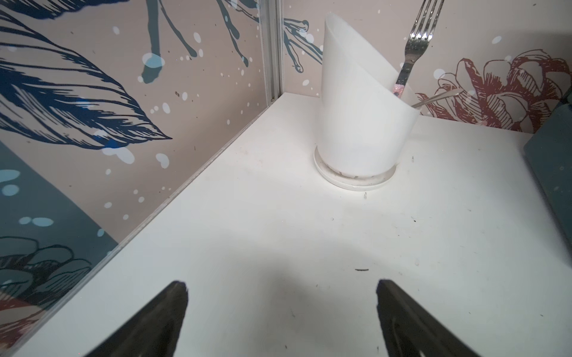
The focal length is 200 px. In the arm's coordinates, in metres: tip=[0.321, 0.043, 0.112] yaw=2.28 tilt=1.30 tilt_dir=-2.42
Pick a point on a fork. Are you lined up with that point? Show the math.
Fork: pixel (414, 46)
Going straight down, the gripper lands at: (286, 340)
Offset right in the picture ≈ 0.161 m
Offset up in the picture ≈ 0.240 m
Picture right, in the arm's axes = (cos(yaw), sin(yaw)) = (cos(2.28), sin(2.28)) = (-0.651, 0.759)
Picture up, in the arm's axes = (-sin(yaw), cos(yaw)) = (-0.759, -0.651)
Move = offset right × picture right + offset up × picture up = 0.161 × (-0.651, 0.759) + 0.240 × (-0.759, -0.651) = (-0.287, -0.034) m
New position = tip + move = (0.321, 0.043) + (-0.287, -0.034) = (0.034, 0.009) m
Length of the move = √((-0.287)² + (-0.034)²) = 0.289 m
Lined up (within 0.02 m)? 0.289 ≥ 0.02, so no
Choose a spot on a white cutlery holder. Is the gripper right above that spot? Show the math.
White cutlery holder: pixel (359, 123)
Going straight down, the gripper lands at: (286, 340)
Offset right in the picture ≈ 0.078 m
Offset up in the picture ≈ 0.144 m
Picture right, in the arm's axes = (cos(yaw), sin(yaw)) = (cos(2.28), sin(2.28)) = (-0.651, 0.759)
Picture up, in the arm's axes = (-sin(yaw), cos(yaw)) = (-0.759, -0.651)
Move = offset right × picture right + offset up × picture up = 0.078 × (-0.651, 0.759) + 0.144 × (-0.759, -0.651) = (-0.160, -0.035) m
New position = tip + move = (0.321, 0.043) + (-0.160, -0.035) = (0.161, 0.008) m
Length of the move = √((-0.160)² + (-0.035)²) = 0.164 m
Lined up (within 0.02 m)? 0.164 ≥ 0.02, so no
